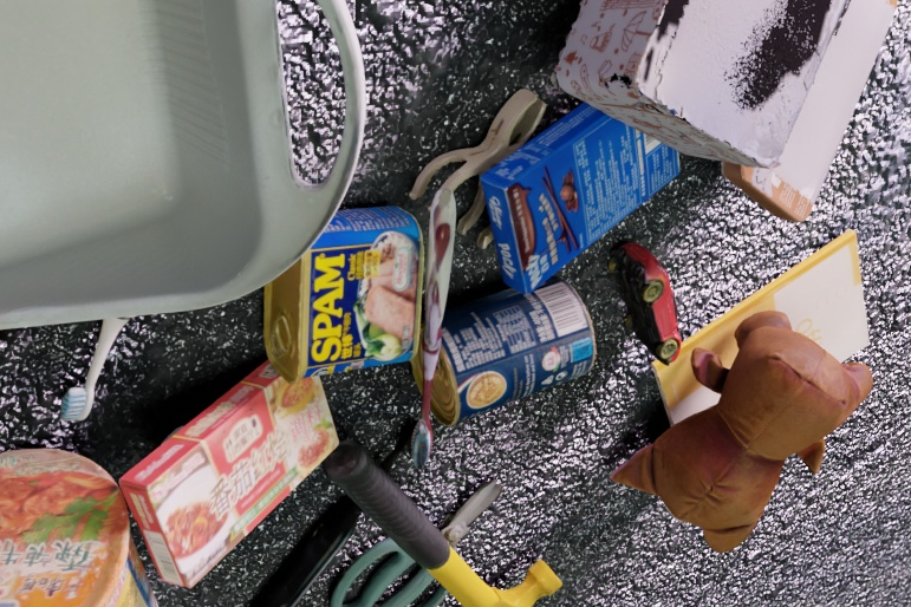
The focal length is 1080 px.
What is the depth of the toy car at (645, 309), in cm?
80.8
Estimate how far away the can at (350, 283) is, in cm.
66.3
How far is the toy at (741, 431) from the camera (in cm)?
88.5
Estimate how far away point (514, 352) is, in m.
0.71
